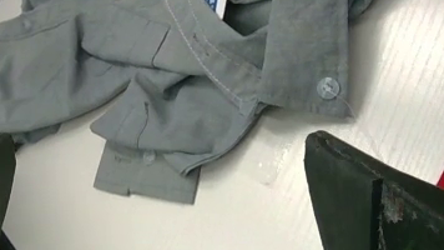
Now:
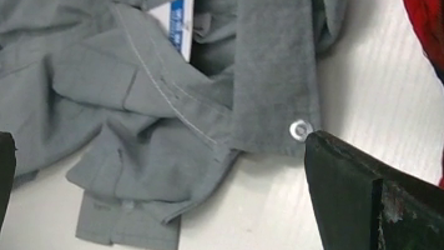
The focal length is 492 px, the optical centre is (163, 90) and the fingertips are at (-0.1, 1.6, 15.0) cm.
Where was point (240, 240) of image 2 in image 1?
[256, 193]
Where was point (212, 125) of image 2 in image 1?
[240, 83]
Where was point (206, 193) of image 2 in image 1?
[228, 146]
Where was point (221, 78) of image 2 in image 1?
[254, 36]
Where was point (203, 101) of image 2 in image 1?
[233, 59]
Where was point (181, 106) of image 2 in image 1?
[210, 64]
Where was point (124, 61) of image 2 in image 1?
[156, 21]
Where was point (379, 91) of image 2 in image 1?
[407, 55]
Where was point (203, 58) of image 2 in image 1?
[236, 18]
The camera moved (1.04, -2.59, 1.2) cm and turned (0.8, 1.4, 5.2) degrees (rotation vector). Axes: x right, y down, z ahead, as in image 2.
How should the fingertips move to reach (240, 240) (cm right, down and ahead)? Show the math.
Same point in image 1: (256, 193)
Lens distortion: small
Without the rotation = (256, 193) rotated by (-0.8, -1.4, -5.2) degrees = (253, 191)
Shift in y = 191 - 240 = -49 px
Pixels from centre = 191 - 90 = 101 px
Depth = (focal length * move down - pixels from centre * move ahead) / shift = (492 * (-2.59) - 101 * 1.2) / (-49) = (-1274.28 - 121.2) / (-49) = -1395.48 / (-49) = 28.5 cm
Right of the camera = (x - centre x) * depth / focal length = (240 - 163) * 28.5 / 492 = 4.5 cm
Down from the camera = (y - centre y) * depth / focal length = (240 - 90) * 28.5 / 492 = 8.7 cm
Offset = (right, down, depth) - fingertips = (4.5, 8.7, 28.5) - (-0.1, 1.6, 15.0) = (4.6, 7.1, 13.5) cm
Between the fingers? no
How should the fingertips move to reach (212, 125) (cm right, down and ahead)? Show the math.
Same point in image 1: (240, 83)
Lens distortion: small
Without the rotation = (240, 83) rotated by (-0.8, -1.4, -5.2) degrees = (227, 83)
Shift in y = 83 - 125 = -42 px
Pixels from centre = 83 - 90 = -7 px
Depth = (focal length * move down - pixels from centre * move ahead) / shift = (492 * (-2.59) - (-7) * 1.2) / (-42) = (-1274.28 - (-8.4)) / (-42) = -1265.88 / (-42) = 30.1 cm
Right of the camera = (x - centre x) * depth / focal length = (212 - 163) * 30.1 / 492 = 3.0 cm
Down from the camera = (y - centre y) * depth / focal length = (125 - 90) * 30.1 / 492 = 2.1 cm
Offset = (right, down, depth) - fingertips = (3.0, 2.1, 30.1) - (-0.1, 1.6, 15.0) = (3.1, 0.5, 15.1) cm
Between the fingers? no
